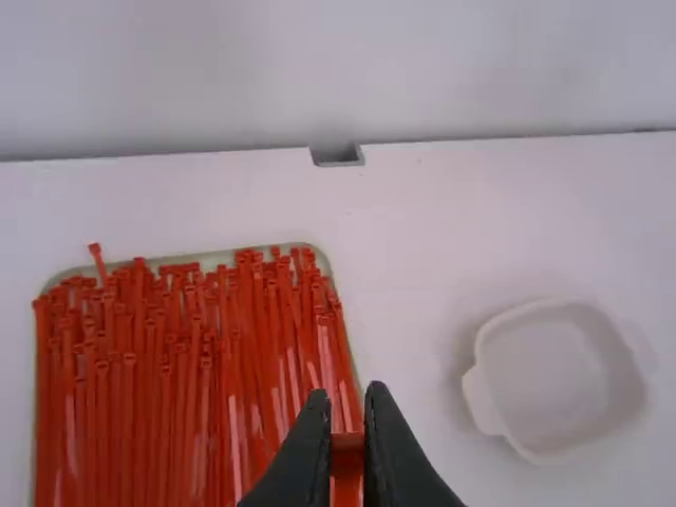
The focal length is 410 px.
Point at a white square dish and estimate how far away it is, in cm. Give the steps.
Position in the image: (481, 364)
Edge pixels: (519, 307), (580, 445)
Size in the image = sqrt((580 - 519)^2 + (445 - 307)^2) = 151 px
Physical size ≈ 14.6 cm
Depth = focal length * physical size / size in the image = 410 * 14.6 / 151 = 39.6 cm
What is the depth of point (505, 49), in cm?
46.5
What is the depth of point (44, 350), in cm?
33.1
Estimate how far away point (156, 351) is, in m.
0.352
